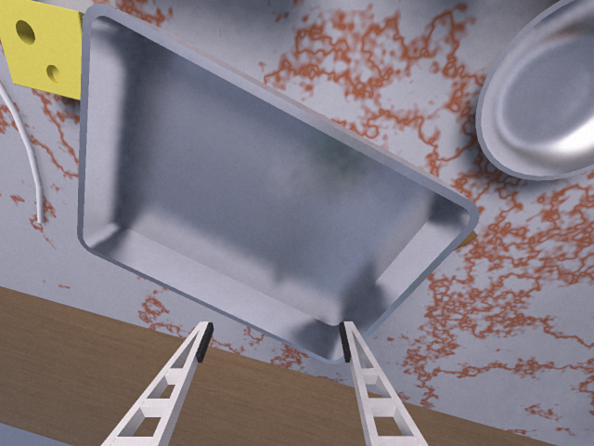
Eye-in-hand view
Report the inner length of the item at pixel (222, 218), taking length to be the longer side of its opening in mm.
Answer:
247
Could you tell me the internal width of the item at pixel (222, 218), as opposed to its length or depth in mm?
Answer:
172
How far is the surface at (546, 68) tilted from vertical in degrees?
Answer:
90
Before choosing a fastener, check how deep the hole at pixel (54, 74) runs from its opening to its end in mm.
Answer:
4
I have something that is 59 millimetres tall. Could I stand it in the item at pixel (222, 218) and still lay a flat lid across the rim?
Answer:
Nope.
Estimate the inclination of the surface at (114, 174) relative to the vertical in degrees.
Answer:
0
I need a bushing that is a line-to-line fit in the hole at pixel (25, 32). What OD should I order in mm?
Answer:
13
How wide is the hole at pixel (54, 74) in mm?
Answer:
11
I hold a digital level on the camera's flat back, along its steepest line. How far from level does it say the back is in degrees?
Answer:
27
